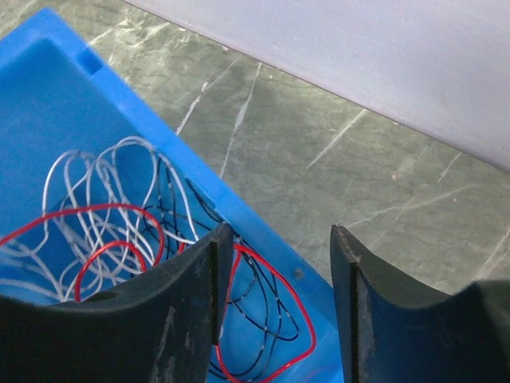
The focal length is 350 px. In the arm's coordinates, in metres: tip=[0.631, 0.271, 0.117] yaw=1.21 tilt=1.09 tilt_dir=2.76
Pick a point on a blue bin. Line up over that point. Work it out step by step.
Blue bin: at (44, 103)
Going straight down, the gripper lands at: (282, 233)
Gap right in the picture ~ -0.118 m
Gap up in the picture ~ 0.064 m
Picture right, in the arm's axes = (cos(yaw), sin(yaw)) = (cos(1.21), sin(1.21)) = (0.353, 0.936)
Picture up, in the arm's axes = (-sin(yaw), cos(yaw)) = (-0.936, 0.353)
Move = gap right * picture right + gap up * picture up = -0.118 * (0.353, 0.936) + 0.064 * (-0.936, 0.353) = (-0.102, -0.088) m
Goal = tip + move = (0.631, 0.271) + (-0.102, -0.088) = (0.529, 0.183) m
Distance to move = sqrt((-0.102)**2 + (-0.088)**2) = 0.135 m
Lined up to begin with (within 0.02 m)? 0.135 >= 0.02, so no
